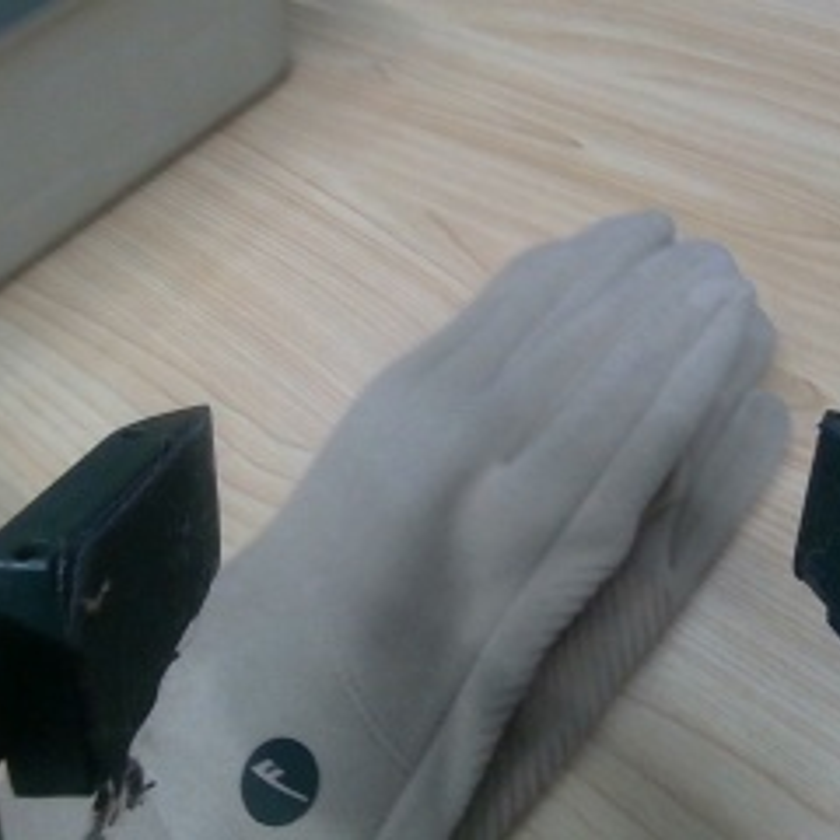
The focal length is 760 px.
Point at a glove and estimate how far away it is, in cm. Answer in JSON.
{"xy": [481, 579], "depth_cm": 17.7}
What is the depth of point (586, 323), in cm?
21.3
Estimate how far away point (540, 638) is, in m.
0.170
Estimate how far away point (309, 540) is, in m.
0.181
